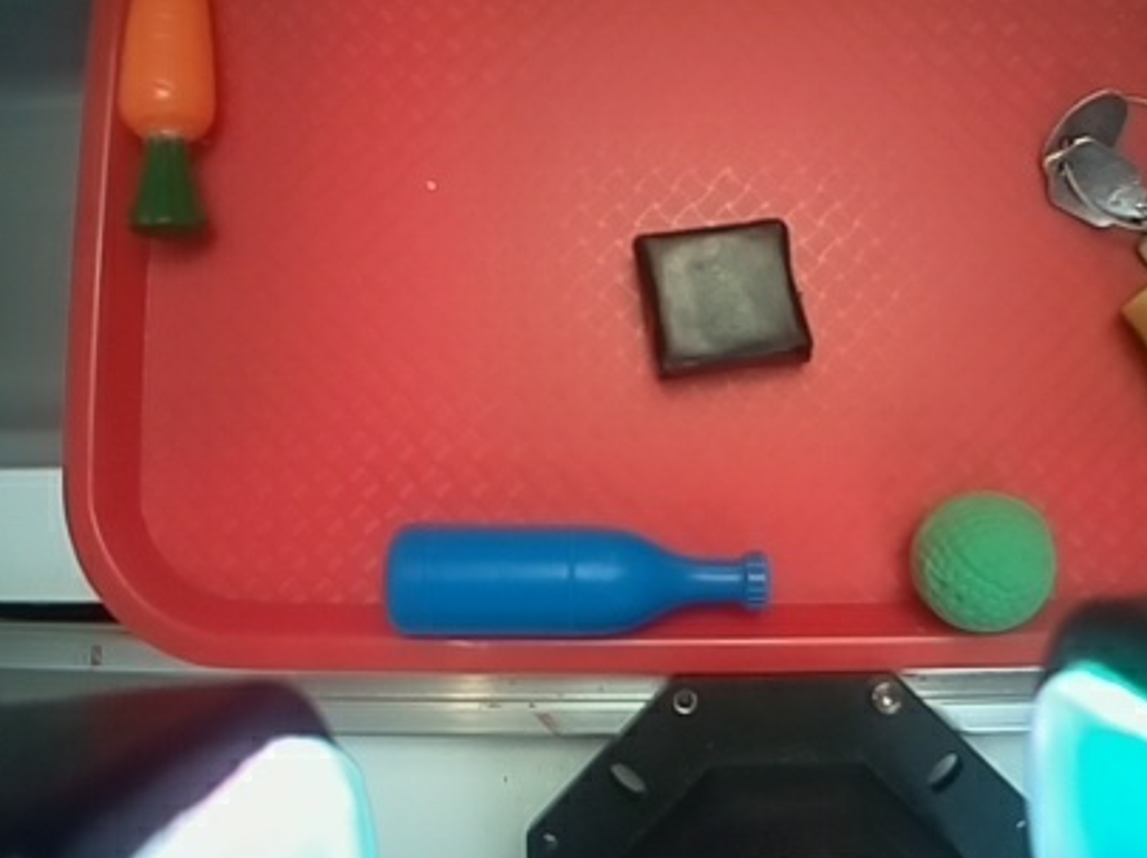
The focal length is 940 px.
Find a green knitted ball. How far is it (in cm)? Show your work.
Pixel: (984, 559)
Endpoints: (984, 491), (984, 632)
Span in the image = 632 - 491 = 141 px
Physical span ≈ 4.1 cm
Depth = focal length · physical span / span in the image = 940 · 4.1 / 141 = 27.3 cm
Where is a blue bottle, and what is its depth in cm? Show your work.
Pixel: (570, 581)
Endpoints: (579, 530), (579, 638)
Span in the image = 638 - 530 = 108 px
Physical span ≈ 3.1 cm
Depth = focal length · physical span / span in the image = 940 · 3.1 / 108 = 27.0 cm
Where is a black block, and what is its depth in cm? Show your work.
Pixel: (720, 295)
Endpoints: (650, 307), (793, 288)
Span in the image = √((793 - 650)² + (307 - 288)²) = 144 px
Physical span ≈ 4.4 cm
Depth = focal length · physical span / span in the image = 940 · 4.4 / 144 = 28.7 cm
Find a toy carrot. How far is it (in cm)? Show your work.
Pixel: (174, 46)
Endpoints: (120, 58), (213, 58)
Span in the image = 213 - 120 = 93 px
Physical span ≈ 2.8 cm
Depth = focal length · physical span / span in the image = 940 · 2.8 / 93 = 28.3 cm
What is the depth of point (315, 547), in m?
0.29
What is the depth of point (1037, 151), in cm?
30.3
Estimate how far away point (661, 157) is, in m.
0.30
